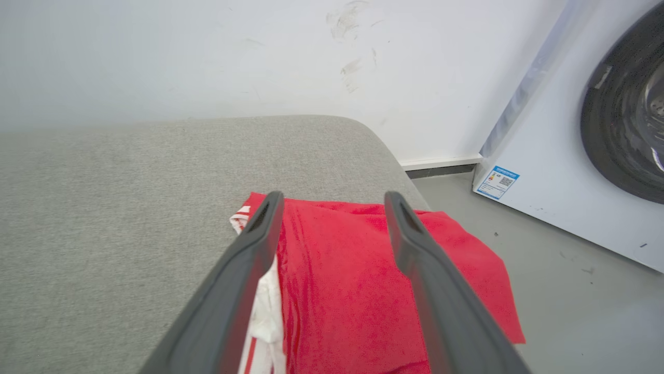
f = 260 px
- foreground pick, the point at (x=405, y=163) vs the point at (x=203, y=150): the point at (x=203, y=150)
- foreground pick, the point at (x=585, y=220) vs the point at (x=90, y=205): the point at (x=90, y=205)
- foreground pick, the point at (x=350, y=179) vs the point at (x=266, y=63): the point at (x=350, y=179)
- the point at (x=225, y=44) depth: 46.4 centimeters
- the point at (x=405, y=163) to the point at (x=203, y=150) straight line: 61.1 centimeters
